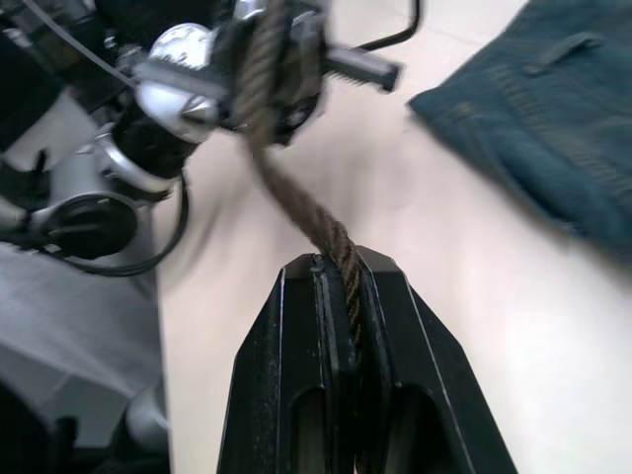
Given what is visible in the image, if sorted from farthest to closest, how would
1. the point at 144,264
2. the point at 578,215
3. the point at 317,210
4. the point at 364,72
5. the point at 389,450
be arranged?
the point at 144,264, the point at 578,215, the point at 364,72, the point at 317,210, the point at 389,450

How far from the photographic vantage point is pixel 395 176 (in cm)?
31.8

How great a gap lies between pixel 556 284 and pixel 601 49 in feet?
0.700

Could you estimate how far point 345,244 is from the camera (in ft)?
0.265

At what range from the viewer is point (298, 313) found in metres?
0.065

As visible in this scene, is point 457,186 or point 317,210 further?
point 457,186

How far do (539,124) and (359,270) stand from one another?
0.919ft

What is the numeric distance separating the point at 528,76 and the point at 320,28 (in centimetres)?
24.3

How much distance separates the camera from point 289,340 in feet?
0.202

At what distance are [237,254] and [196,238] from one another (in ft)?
0.196

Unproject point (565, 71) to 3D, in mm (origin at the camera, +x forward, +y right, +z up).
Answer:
(308, 202, 131)

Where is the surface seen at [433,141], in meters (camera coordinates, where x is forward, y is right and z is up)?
(0.326, 0.099, 0.077)

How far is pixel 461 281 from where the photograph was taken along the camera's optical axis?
0.795 feet

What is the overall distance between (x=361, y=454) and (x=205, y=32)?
270mm

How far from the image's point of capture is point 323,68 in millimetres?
163

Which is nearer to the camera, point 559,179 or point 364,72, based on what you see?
point 364,72

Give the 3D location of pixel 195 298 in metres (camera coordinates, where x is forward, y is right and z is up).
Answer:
(0.319, -0.100, -0.054)

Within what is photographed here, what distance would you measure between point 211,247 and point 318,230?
0.907 feet

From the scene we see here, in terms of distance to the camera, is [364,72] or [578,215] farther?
[578,215]

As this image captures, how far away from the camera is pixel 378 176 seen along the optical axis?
325 mm

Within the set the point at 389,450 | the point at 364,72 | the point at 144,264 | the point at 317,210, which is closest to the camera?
the point at 389,450

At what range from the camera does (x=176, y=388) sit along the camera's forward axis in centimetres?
28.4

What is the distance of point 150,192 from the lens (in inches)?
11.45
